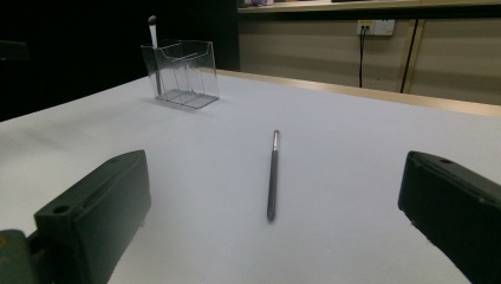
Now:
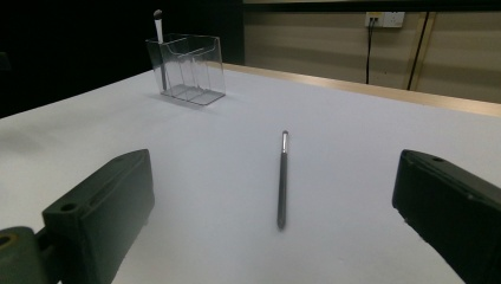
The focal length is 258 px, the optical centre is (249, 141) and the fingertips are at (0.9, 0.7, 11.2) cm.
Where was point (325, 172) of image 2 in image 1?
[316, 168]
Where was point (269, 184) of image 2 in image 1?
[261, 180]
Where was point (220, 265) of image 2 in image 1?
[211, 258]
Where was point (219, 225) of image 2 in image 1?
[211, 220]
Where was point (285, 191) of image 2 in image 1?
[275, 186]
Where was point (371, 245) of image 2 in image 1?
[364, 237]
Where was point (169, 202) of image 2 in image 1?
[164, 200]
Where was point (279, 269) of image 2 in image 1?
[269, 259]
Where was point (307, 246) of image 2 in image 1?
[297, 237]
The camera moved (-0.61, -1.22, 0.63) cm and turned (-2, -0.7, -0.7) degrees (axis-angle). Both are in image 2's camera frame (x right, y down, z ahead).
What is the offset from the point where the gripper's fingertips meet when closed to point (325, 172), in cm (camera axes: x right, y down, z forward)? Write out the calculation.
In image 1: (316, 168)
Lens distortion: small
Without the rotation = (316, 168) rotated by (2, 0.7, 0.7) degrees = (319, 160)
Disparity in y = 160 − 172 = -12 px
Pixels from centre = 160 − 141 = 19 px
Depth = (focal length × move down − pixels from centre × move ahead) / disparity = (258 × (-1.22) − 19 × 0.63) / (-12) = (-314.76 − 11.97) / (-12) = -326.73 / (-12) = 27.2 cm
Right of the camera = (x − centre x) × depth / focal length = (325 − 249) × 27.2 / 258 = 8.0 cm
Down from the camera = (y − centre y) × depth / focal length = (172 − 141) × 27.2 / 258 = 3.3 cm
Offset = (right, down, depth) − fingertips = (8.0, 3.3, 27.2) − (0.9, 0.7, 11.2) = (7.1, 2.6, 16.0) cm
Between the fingers? no
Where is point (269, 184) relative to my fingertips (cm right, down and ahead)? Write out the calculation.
In image 1: (261, 180)
Lens distortion: small
Without the rotation = (261, 180) rotated by (2, 0.7, 0.7) degrees = (264, 171)
Disparity in y = 171 − 184 = -13 px
Pixels from centre = 171 − 141 = 30 px
Depth = (focal length × move down − pixels from centre × move ahead) / disparity = (258 × (-1.22) − 30 × 0.63) / (-13) = (-314.76 − 18.9) / (-13) = -333.66 / (-13) = 25.7 cm
Right of the camera = (x − centre x) × depth / focal length = (269 − 249) × 25.7 / 258 = 2.0 cm
Down from the camera = (y − centre y) × depth / focal length = (184 − 141) × 25.7 / 258 = 4.3 cm
Offset = (right, down, depth) − fingertips = (2.0, 4.3, 25.7) − (0.9, 0.7, 11.2) = (1.1, 3.6, 14.5) cm
Between the fingers? no
